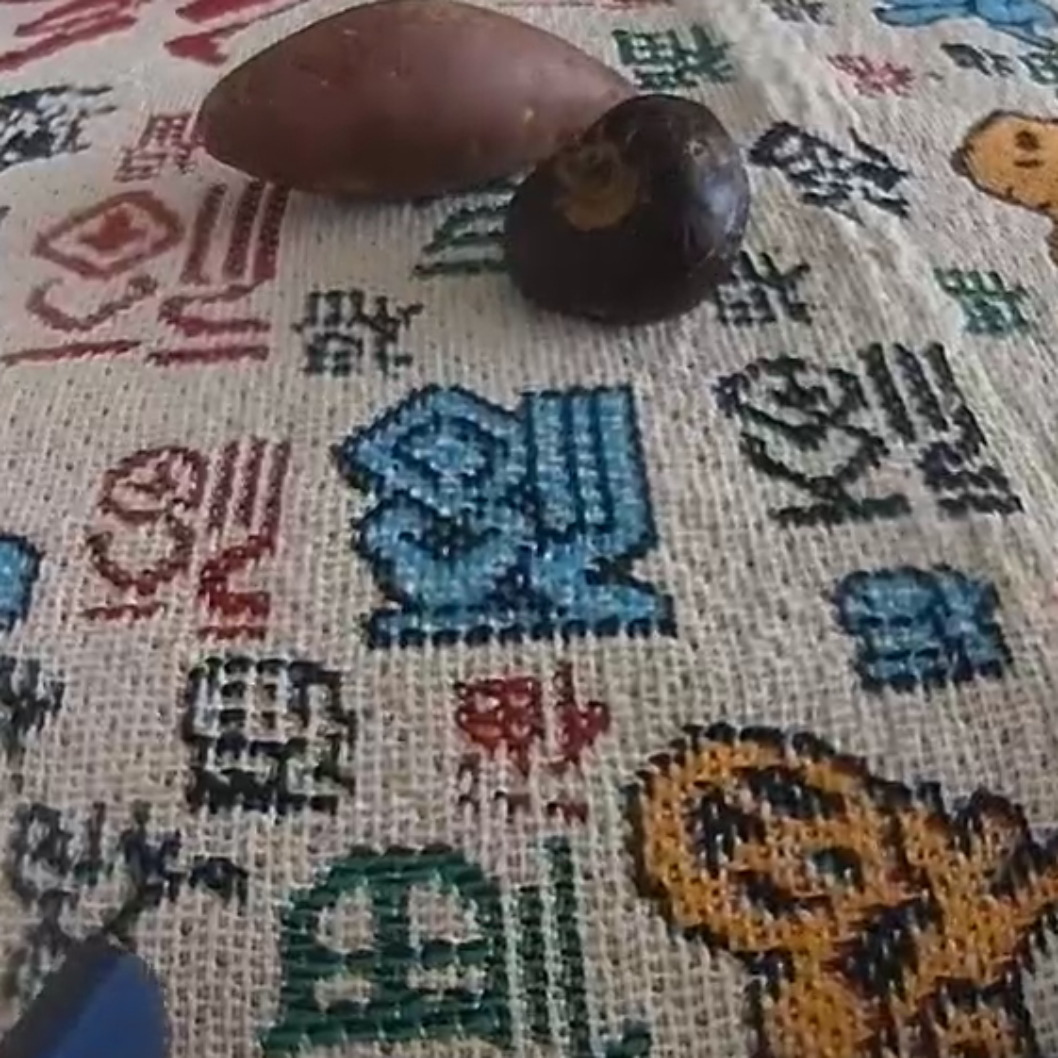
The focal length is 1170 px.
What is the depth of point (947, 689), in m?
0.14
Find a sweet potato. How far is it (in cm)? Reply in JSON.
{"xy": [400, 95], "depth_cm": 18.8}
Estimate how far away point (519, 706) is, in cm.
14.0
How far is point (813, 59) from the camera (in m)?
0.26
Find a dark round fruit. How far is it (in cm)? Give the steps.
Location: (630, 223)
Edges: (531, 301), (735, 142)
Size in the image = √((735 - 531)² + (301 - 142)²) = 259 px
Real size ≈ 4.2 cm
Distance = focal length · real size / size in the image = 1170 · 4.2 / 259 = 19.0 cm
